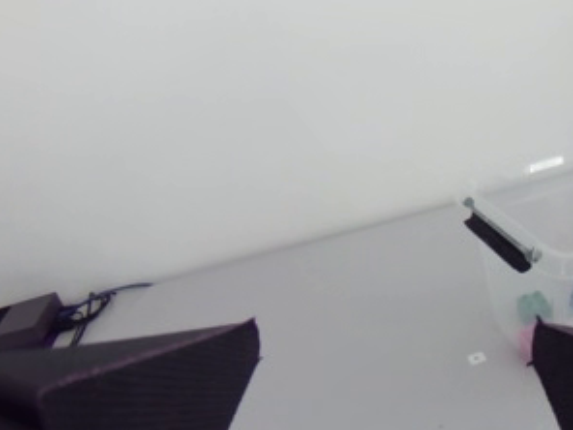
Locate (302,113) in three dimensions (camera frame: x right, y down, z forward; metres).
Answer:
(0.023, -0.164, 0.701)

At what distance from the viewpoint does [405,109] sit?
0.700 meters

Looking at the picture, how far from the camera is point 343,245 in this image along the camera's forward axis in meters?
0.739

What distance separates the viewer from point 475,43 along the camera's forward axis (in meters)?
0.653

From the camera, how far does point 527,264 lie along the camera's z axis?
29.4 cm

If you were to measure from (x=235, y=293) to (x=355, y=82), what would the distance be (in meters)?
0.389

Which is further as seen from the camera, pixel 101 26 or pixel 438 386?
pixel 101 26

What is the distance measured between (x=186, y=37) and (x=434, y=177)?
489 mm

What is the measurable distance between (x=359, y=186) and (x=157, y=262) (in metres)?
0.396

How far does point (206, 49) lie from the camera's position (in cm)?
65.7

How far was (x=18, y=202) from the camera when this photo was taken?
2.431 feet

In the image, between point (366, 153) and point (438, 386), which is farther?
point (366, 153)

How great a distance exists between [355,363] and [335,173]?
356mm

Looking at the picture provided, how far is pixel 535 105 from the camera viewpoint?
69.4 centimetres

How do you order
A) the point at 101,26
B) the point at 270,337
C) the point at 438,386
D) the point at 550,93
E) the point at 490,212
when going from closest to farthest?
the point at 490,212
the point at 438,386
the point at 270,337
the point at 101,26
the point at 550,93

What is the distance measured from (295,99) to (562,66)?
0.498m

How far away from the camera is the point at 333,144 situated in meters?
0.722

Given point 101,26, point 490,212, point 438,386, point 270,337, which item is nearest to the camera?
point 490,212

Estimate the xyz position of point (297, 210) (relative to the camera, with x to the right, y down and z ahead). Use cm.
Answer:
(1.8, -0.8, 76.8)

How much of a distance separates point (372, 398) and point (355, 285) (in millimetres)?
216

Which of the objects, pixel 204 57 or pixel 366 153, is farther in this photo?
pixel 366 153

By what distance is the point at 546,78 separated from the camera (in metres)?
0.673

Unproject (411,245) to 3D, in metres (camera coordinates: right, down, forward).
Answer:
(0.198, 0.048, 0.680)
